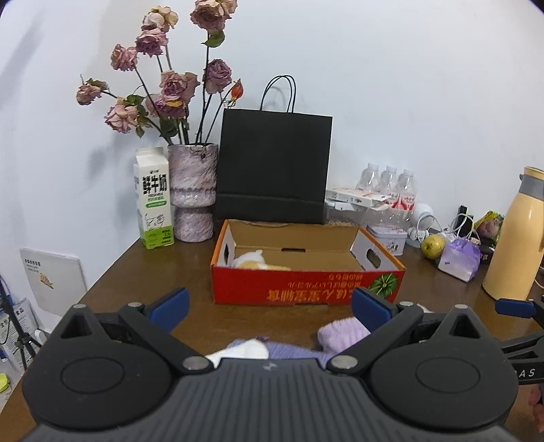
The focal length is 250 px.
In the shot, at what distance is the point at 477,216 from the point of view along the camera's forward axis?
2.443 feet

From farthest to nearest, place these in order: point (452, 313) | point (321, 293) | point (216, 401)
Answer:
1. point (321, 293)
2. point (452, 313)
3. point (216, 401)

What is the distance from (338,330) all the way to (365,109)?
60.3 cm

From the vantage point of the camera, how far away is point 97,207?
0.69 m

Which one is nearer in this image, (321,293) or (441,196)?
(321,293)

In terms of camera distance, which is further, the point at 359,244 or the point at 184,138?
the point at 359,244

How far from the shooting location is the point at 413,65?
57.6cm

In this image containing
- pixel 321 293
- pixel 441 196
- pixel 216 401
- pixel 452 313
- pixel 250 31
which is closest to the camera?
pixel 216 401

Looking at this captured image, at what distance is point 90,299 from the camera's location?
35.0 centimetres

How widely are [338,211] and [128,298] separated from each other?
501 millimetres

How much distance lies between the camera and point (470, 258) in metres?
0.48

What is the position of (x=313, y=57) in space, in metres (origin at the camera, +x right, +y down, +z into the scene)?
(0.119, -0.464, 0.580)

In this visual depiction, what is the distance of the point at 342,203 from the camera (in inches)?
23.52

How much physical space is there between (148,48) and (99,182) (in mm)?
490

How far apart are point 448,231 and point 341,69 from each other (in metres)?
0.61

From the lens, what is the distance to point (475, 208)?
0.73m

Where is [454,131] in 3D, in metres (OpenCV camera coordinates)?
(0.616, -0.320, 0.644)

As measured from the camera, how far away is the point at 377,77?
59.7cm

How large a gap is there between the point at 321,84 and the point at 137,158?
50.8cm

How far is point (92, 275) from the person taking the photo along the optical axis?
2.520 ft

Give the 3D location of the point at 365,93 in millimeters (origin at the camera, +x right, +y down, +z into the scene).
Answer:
(270, -378, 615)

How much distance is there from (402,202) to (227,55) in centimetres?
64.5

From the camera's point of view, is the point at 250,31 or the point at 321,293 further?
the point at 250,31
